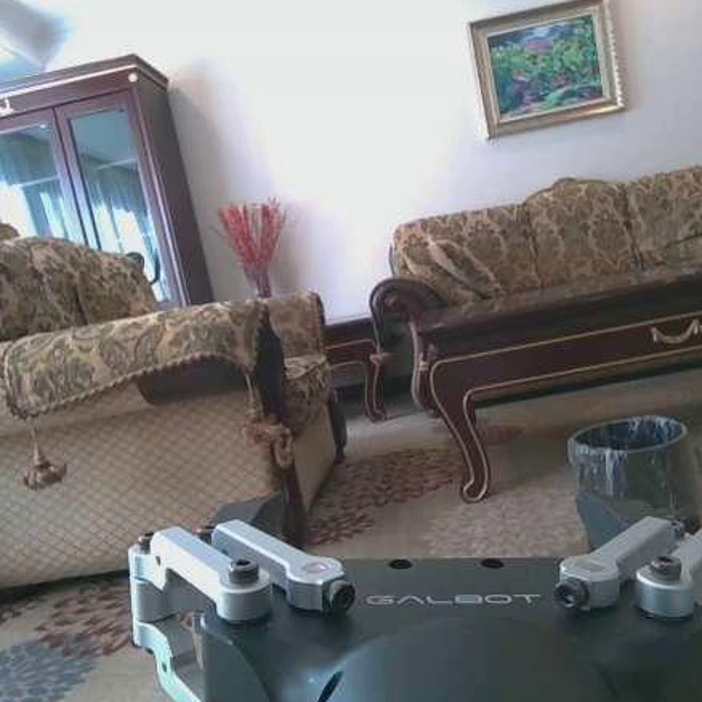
Tell me if the framed painting at column 545, row 58 is wider than 1 metre.
No
the framed painting at column 545, row 58 or the thin plastic liner at column 633, row 462 nearer to camera
Tell me briefly.
The nearer one is the thin plastic liner.
